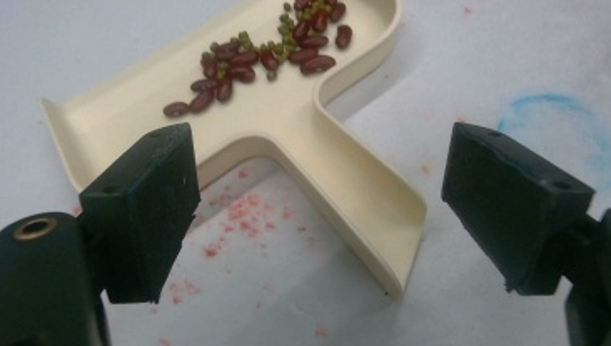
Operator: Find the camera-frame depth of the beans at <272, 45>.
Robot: 7.7 inches
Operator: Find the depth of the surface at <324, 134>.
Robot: 6.5 inches
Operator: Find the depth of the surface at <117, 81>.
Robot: 8.3 inches
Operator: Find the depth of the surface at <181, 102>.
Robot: 7.4 inches
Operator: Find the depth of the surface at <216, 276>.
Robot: 5.5 inches
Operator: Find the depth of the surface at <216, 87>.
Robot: 7.4 inches
